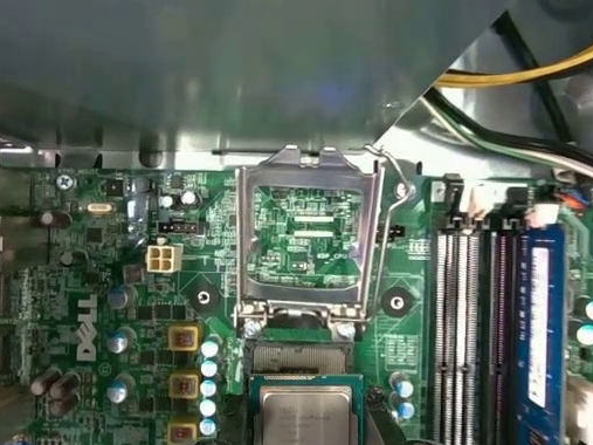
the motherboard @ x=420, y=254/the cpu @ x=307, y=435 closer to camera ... The cpu.
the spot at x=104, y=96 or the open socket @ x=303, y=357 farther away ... The open socket @ x=303, y=357.
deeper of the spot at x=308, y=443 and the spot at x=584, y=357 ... The spot at x=584, y=357.
